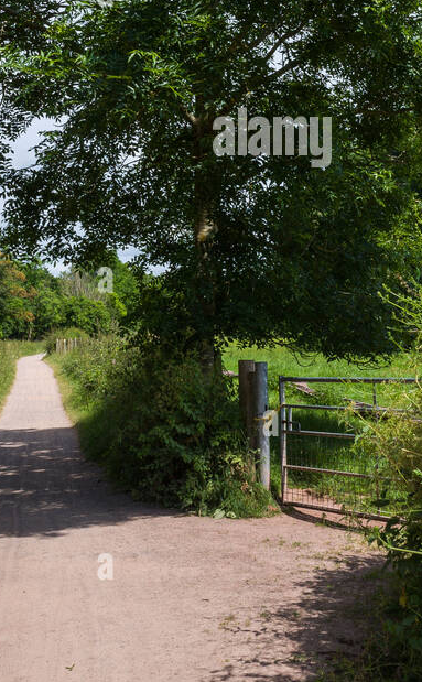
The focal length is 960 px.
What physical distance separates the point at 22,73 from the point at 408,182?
626 centimetres

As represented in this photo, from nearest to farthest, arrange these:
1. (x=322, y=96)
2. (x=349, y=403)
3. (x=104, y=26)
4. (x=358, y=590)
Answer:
(x=349, y=403) → (x=358, y=590) → (x=104, y=26) → (x=322, y=96)

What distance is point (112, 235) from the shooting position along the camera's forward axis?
14044mm

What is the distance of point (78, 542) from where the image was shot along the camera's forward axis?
10.6 metres

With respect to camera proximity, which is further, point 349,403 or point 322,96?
point 322,96

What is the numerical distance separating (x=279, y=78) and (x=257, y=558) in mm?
6788

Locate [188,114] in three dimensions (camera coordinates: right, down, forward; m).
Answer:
(-0.31, -3.06, 12.73)

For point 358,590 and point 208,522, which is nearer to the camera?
point 358,590

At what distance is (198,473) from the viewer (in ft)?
40.8

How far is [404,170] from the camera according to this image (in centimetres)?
1579

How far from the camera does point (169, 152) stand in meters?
13.4

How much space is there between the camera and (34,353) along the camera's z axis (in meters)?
75.1

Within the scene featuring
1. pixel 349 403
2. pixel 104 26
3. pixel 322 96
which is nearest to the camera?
pixel 349 403

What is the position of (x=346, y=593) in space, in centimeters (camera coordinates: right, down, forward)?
(108, 196, 790)

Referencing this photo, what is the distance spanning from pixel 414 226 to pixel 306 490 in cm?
495

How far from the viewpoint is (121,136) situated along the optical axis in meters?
13.5

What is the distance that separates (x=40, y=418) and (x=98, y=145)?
13985 mm

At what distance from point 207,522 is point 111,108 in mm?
4864

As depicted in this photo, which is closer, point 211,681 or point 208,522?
point 211,681

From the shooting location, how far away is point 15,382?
4189 centimetres

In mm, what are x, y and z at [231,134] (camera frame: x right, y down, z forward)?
(269, -2716, 12447)

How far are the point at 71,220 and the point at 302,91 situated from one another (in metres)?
4.00

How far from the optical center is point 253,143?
40.4ft
